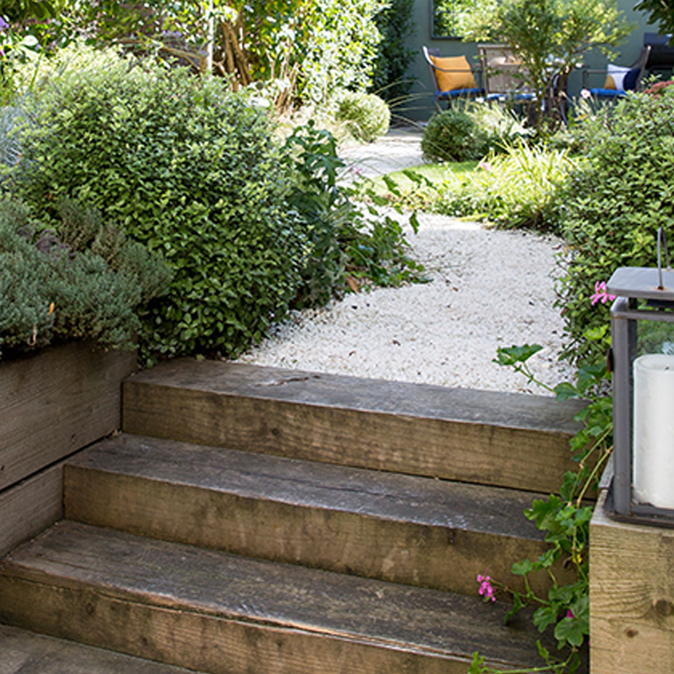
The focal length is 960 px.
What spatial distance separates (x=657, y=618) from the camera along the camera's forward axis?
1.40 m

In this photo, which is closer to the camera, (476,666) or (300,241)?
(476,666)

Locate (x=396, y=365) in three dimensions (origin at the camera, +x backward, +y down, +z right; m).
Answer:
(-2.64, 0.08, 0.16)

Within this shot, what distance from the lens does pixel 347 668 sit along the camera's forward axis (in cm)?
183

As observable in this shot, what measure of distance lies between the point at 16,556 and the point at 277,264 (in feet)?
3.57

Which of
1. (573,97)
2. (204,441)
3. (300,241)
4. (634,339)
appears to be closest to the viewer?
(634,339)

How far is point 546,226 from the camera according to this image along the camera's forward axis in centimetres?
473

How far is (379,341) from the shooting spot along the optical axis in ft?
9.44

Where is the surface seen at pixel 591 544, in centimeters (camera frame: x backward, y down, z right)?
(-141, 29, 36)

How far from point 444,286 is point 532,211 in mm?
1350

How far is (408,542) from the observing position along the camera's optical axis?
2.00 meters

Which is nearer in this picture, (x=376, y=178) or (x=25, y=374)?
(x=25, y=374)

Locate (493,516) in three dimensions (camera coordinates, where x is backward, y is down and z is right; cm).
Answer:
(-200, 37, 32)

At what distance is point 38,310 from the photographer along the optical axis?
6.76 ft

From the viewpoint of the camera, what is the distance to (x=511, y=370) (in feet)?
8.49

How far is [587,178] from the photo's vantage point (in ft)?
8.07

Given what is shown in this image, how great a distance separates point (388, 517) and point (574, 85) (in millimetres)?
11342

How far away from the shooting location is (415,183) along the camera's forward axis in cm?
515

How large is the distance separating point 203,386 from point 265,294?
41cm

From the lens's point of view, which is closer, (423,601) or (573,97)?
(423,601)

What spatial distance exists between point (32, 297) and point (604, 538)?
4.22ft

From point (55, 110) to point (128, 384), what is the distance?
90cm

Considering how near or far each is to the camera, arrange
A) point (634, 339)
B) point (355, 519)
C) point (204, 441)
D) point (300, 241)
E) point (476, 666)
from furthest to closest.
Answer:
1. point (300, 241)
2. point (204, 441)
3. point (355, 519)
4. point (476, 666)
5. point (634, 339)
